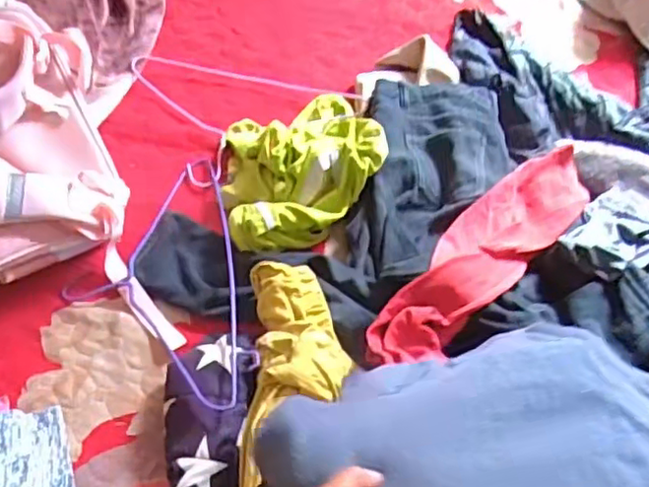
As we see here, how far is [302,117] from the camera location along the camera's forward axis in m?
1.002

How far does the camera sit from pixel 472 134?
942mm

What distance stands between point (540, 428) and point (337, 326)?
31.6cm

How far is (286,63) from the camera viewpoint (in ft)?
3.714

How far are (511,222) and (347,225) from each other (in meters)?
0.222

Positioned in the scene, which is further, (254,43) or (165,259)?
(254,43)

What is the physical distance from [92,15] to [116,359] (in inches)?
22.07

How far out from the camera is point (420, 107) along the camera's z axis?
985 millimetres

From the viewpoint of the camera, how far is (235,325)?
30.15 inches

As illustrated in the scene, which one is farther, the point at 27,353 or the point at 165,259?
the point at 165,259

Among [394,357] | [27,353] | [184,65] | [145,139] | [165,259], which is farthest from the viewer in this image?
[184,65]

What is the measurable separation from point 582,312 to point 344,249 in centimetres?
31.6

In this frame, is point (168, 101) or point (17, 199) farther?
point (168, 101)

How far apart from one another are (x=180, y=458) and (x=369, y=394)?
236 mm

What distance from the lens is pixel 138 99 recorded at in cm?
102.0

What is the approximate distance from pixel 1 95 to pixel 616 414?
730 millimetres

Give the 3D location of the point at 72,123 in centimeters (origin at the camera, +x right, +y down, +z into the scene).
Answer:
(-33.8, -16.0, 85.2)

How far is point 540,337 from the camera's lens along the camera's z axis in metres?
0.614

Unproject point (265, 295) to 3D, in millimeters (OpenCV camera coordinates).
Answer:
(-72, 62, 780)

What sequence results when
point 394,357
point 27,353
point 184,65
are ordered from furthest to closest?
point 184,65
point 27,353
point 394,357

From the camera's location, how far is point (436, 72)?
3.398 feet

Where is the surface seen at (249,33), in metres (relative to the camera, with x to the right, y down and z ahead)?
(-0.135, -0.377, 1.159)

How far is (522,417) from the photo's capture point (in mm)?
508
